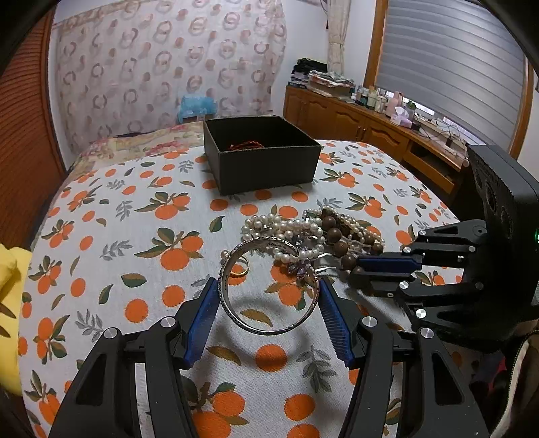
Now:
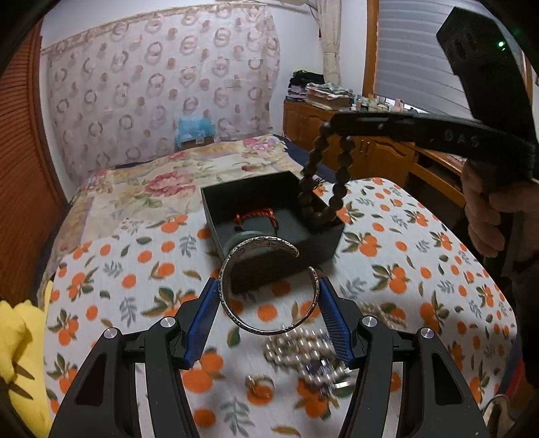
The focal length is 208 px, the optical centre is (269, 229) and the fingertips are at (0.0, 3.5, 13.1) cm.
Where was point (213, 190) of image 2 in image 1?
[215, 124]
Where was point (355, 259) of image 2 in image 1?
[333, 186]
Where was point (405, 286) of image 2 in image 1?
[380, 213]
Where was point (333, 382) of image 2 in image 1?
[309, 263]
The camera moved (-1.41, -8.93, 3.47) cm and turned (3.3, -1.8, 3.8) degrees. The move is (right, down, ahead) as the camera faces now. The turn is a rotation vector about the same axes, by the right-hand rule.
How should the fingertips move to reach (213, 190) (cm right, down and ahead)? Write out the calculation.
In image 1: (215, 124)
Lens distortion: too large to triangulate
Depth by eye: about 25.4 cm
Right of the camera: about -7.2 cm
Down from the camera: about -5.0 cm
From the fingertips = (right, down, depth) - fingertips = (-7.2, -5.0, 25.4) - (0.0, 3.5, 13.1) = (-7.2, -8.5, 12.3) cm
Between the fingers? no
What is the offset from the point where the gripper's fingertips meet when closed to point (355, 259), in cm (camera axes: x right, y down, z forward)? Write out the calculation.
In image 1: (333, 186)
Lens distortion: too large to triangulate
Depth by eye: about 24.6 cm
Right of the camera: about 10.9 cm
Down from the camera: about 3.8 cm
From the fingertips = (right, down, depth) - fingertips = (10.9, 3.8, 24.6) - (0.0, 3.5, 13.1) = (10.9, 0.3, 11.5) cm
Between the fingers? no
